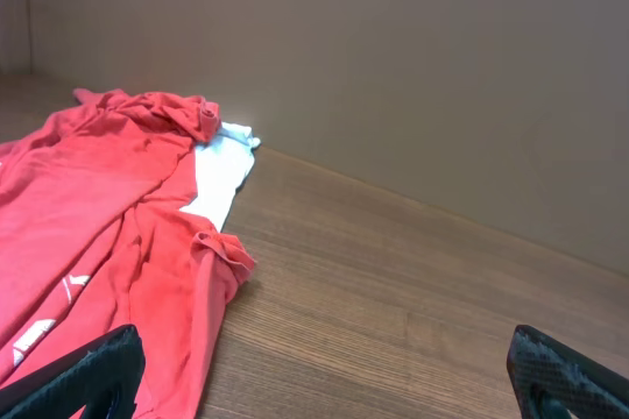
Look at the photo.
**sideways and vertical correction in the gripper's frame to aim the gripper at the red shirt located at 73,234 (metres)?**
0.193 metres left, then 0.070 metres down.

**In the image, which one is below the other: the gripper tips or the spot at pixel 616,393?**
The spot at pixel 616,393.

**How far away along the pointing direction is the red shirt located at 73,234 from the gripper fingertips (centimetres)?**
Around 17.7 centimetres.

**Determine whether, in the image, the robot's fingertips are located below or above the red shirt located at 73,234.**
Below.

